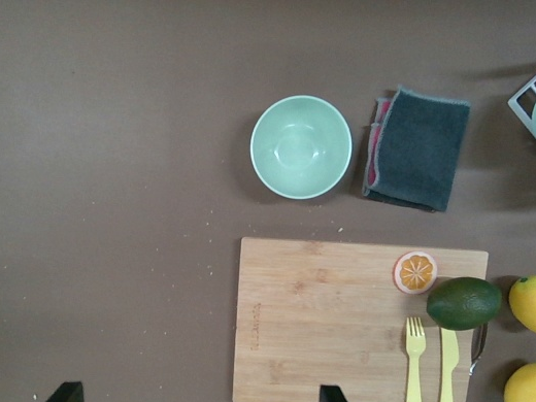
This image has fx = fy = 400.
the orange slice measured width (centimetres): 5.7
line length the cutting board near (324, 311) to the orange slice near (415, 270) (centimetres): 13.1
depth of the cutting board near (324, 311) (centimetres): 53.8
